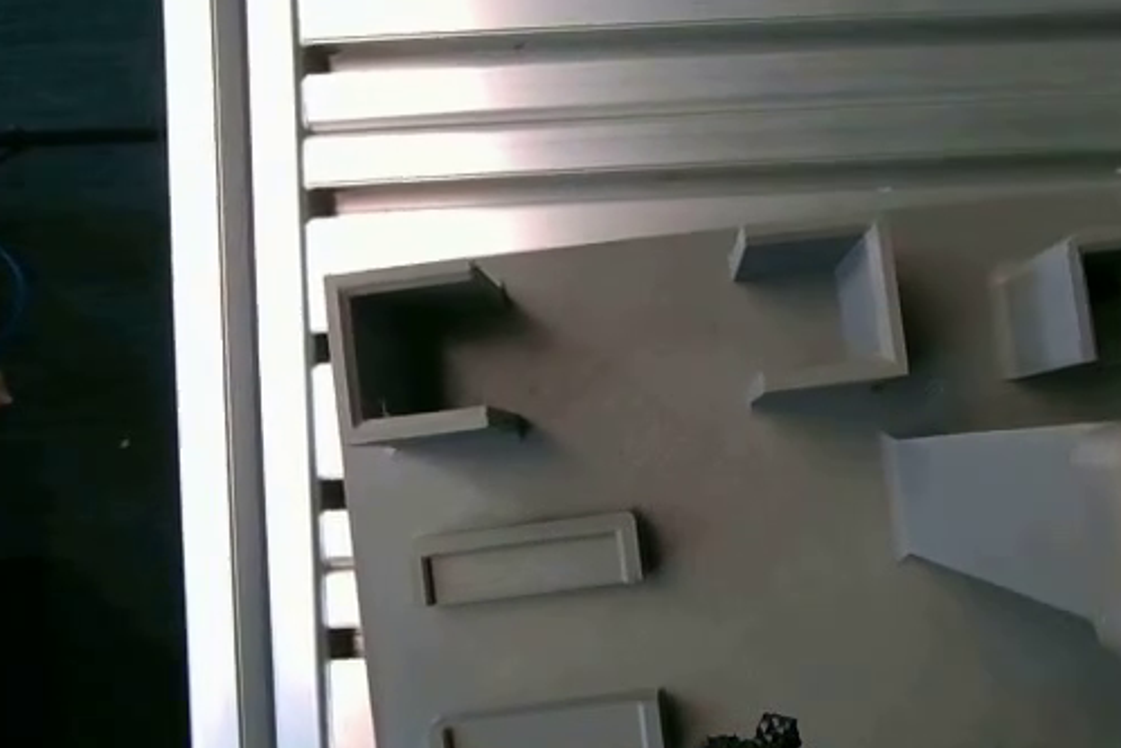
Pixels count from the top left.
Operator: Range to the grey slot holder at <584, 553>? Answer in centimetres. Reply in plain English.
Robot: In this image, the depth of the grey slot holder at <584, 553> is roughly 22.3 cm.
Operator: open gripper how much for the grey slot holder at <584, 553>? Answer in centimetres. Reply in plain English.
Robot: The physical width of the grey slot holder at <584, 553> comes out to 1.8 cm.
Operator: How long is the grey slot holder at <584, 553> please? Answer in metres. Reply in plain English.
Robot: Tip to tip, the grey slot holder at <584, 553> measures about 0.055 m.
